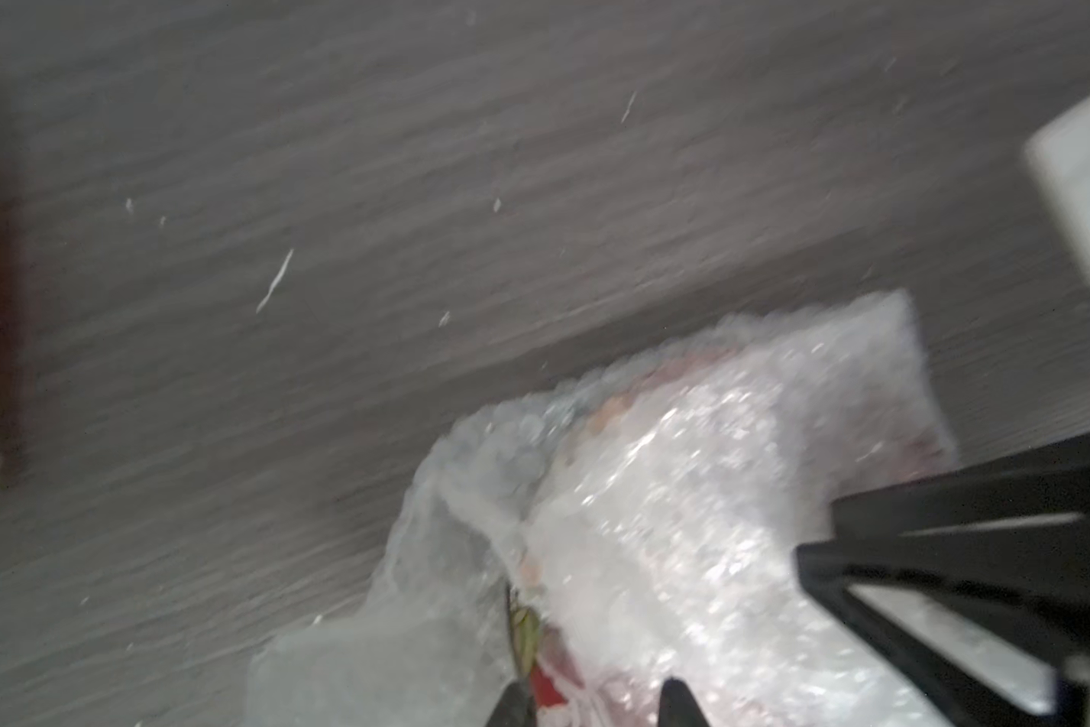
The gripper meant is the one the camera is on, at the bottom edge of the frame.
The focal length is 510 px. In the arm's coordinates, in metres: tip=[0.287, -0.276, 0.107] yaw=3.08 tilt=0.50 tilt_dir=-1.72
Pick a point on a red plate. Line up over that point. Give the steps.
Red plate: pixel (548, 689)
Where the gripper would land: (569, 617)
Error right in the picture ≈ -0.007 m
Error up in the picture ≈ -0.021 m
Picture right, in the arm's axes = (cos(yaw), sin(yaw)) = (cos(3.08), sin(3.08)) = (-0.998, 0.062)
Picture up, in the arm's axes = (-sin(yaw), cos(yaw)) = (-0.062, -0.998)
Move = error right × picture right + error up × picture up = -0.007 × (-0.998, 0.062) + (-0.021) × (-0.062, -0.998) = (0.008, 0.021) m
Target = tip + move = (0.287, -0.276) + (0.008, 0.021) = (0.295, -0.255) m
Distance to move = √(0.008² + 0.021²) = 0.022 m
Lined up to begin with (within 0.02 m)? 0.022 ≥ 0.02, so no
